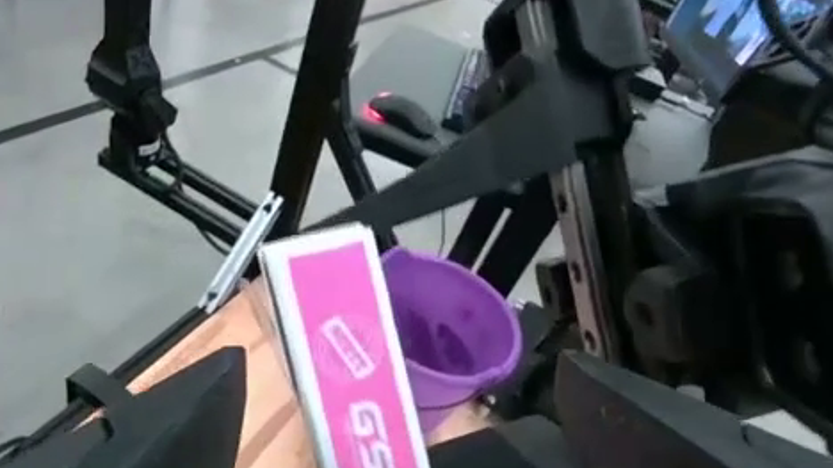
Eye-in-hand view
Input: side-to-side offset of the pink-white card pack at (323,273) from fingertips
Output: The lateral move that lines the hand up with the pink-white card pack at (323,273) is 0.015 m to the left.
